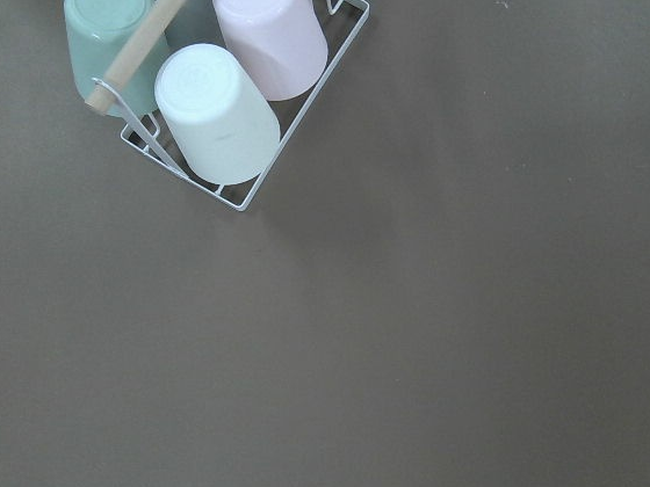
* **point-to-point distance point [137, 246]–point [125, 75] (cm):** 19
* **point [201, 368] distance from lens (cm):** 46
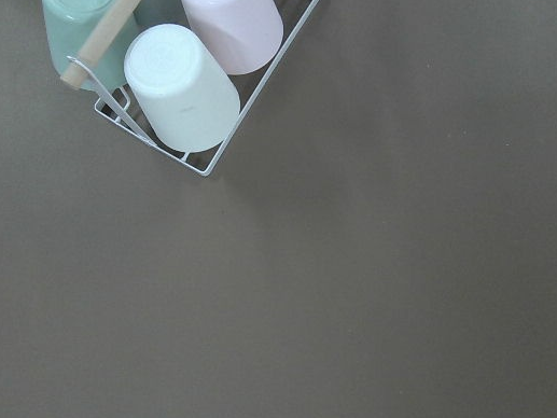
* **point-to-point distance point [450, 199]–point [2, 182] (cm):** 44
* **point [430, 60] distance from lens (cm):** 50
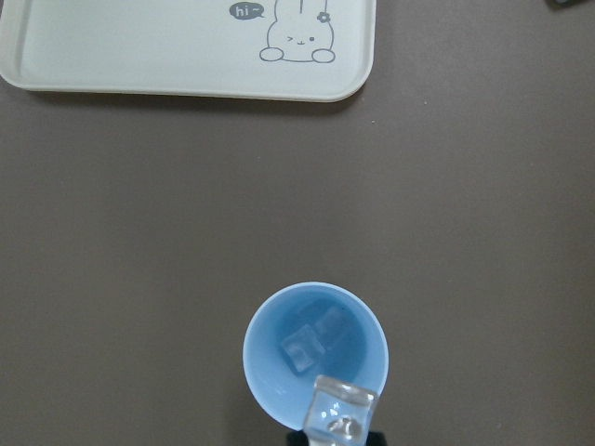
* **point-to-point distance point [317, 95]–point [497, 144] (cm):** 14
* **point [257, 297] distance from lens (cm):** 32
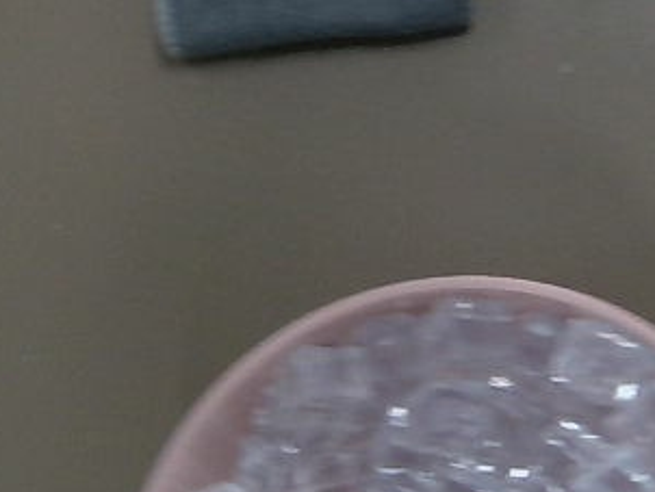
* **point-to-point distance point [467, 282]–point [358, 154] (cm):** 11
* **point [358, 154] distance from lens (cm):** 40
